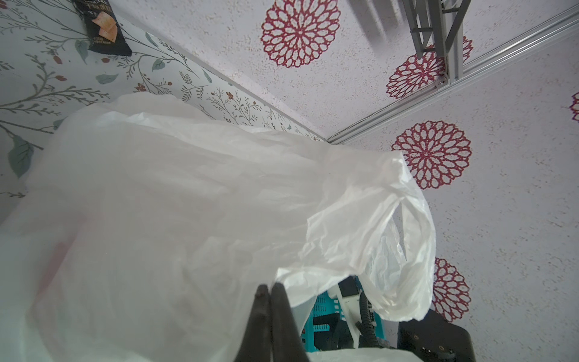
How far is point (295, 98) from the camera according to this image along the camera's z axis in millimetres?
604

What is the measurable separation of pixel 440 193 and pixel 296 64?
56.4 centimetres

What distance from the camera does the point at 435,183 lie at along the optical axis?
0.634 metres

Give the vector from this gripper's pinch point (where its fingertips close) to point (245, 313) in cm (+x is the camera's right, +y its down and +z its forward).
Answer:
(-1.6, 1.7, 1.4)

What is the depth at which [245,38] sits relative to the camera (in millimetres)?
426

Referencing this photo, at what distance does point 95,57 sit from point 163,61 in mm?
93

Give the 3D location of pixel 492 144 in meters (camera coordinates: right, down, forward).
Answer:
(0.599, -0.092, 0.557)

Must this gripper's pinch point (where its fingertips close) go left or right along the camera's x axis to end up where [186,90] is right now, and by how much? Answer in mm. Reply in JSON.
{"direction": "left", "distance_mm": 156}

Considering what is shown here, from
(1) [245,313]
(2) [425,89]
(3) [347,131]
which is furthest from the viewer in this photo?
(3) [347,131]

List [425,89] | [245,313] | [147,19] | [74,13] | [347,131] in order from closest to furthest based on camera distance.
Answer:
[245,313] → [74,13] → [147,19] → [425,89] → [347,131]

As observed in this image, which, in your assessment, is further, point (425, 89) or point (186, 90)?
point (425, 89)

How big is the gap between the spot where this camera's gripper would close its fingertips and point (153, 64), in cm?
37.9

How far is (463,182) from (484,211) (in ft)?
0.275

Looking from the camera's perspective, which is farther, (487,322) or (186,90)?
(487,322)

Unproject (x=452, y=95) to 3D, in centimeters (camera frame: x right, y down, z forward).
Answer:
(55.3, -24.7, 62.9)

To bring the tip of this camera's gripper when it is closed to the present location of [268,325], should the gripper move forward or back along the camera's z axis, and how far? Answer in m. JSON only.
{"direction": "back", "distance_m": 0.024}

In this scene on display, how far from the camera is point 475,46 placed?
535 mm

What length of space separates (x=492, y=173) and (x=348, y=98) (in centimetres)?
43.5

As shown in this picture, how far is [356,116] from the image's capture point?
732mm

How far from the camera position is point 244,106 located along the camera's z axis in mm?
461

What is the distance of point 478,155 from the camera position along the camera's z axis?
57.3cm

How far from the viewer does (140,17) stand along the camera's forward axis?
35.3 cm

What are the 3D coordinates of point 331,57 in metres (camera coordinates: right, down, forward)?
(0.138, -0.283, 0.499)

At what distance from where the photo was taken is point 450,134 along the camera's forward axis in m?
0.621

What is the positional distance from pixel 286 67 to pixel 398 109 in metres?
0.440

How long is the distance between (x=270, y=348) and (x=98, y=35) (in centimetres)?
37.9

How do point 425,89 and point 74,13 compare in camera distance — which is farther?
point 425,89
